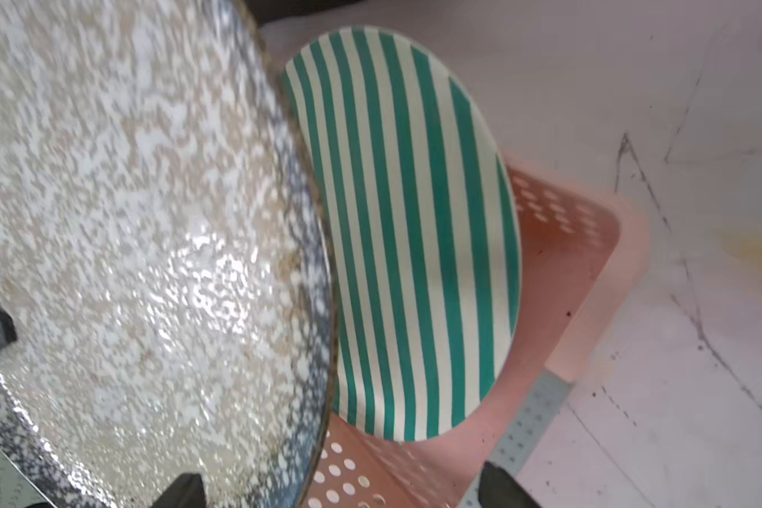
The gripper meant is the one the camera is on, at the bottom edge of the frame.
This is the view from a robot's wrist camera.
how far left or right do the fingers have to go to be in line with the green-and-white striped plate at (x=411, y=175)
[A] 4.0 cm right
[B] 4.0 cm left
A
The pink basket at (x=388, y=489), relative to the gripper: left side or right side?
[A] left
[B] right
B
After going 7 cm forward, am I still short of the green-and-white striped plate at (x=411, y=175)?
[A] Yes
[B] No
A
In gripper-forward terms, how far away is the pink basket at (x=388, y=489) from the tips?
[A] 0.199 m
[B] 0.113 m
B
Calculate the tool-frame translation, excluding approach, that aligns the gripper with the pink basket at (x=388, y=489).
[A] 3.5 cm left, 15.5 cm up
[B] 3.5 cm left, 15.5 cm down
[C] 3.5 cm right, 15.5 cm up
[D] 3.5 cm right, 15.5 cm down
D
